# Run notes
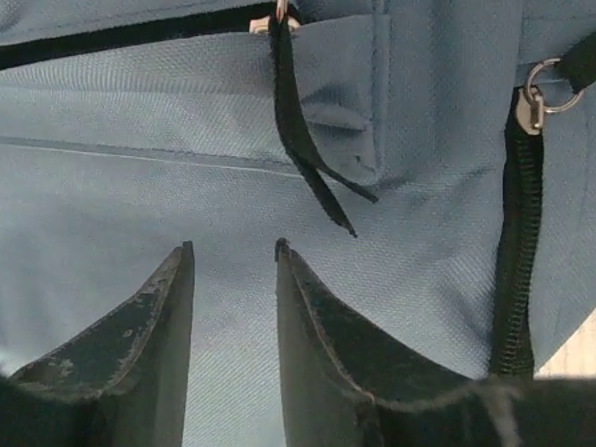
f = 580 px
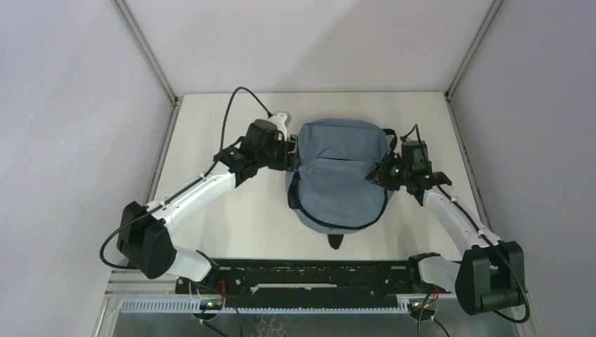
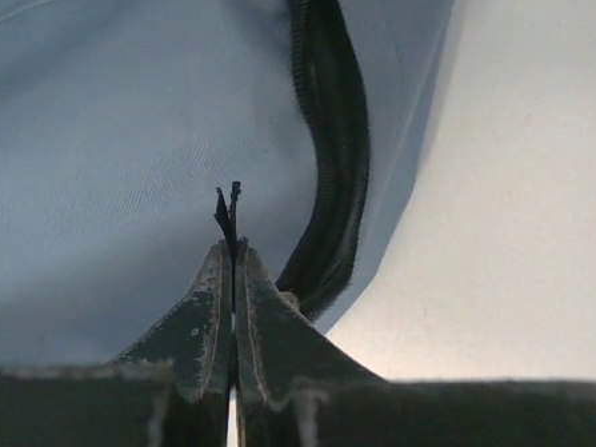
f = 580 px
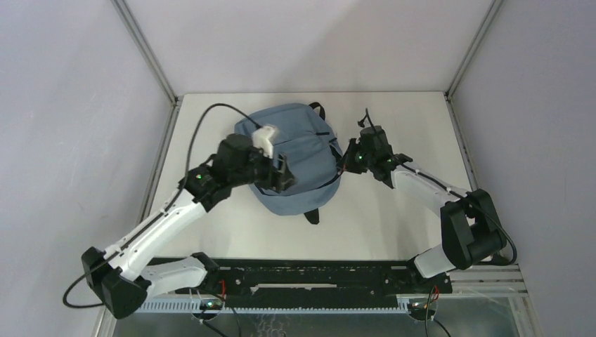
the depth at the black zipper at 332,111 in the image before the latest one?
18.1 centimetres

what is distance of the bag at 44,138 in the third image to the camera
20.4 centimetres

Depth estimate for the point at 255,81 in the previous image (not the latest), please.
18.5 centimetres

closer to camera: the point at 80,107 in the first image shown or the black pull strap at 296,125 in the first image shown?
the black pull strap at 296,125 in the first image shown

